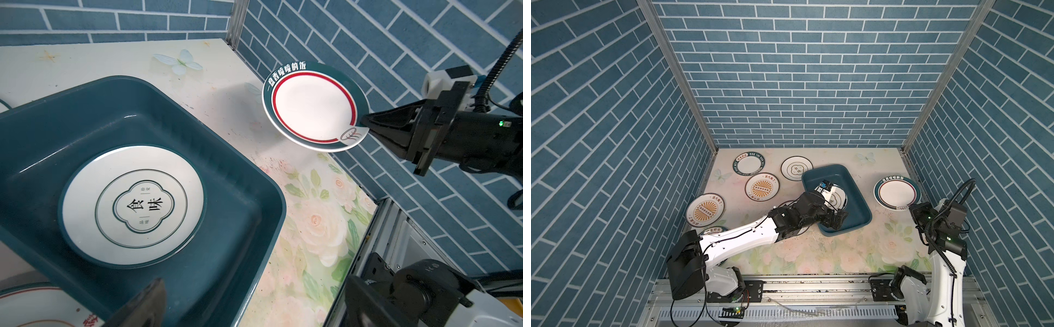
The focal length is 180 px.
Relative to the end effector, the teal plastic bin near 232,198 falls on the left.
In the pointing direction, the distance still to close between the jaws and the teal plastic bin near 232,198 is 23.6 cm.
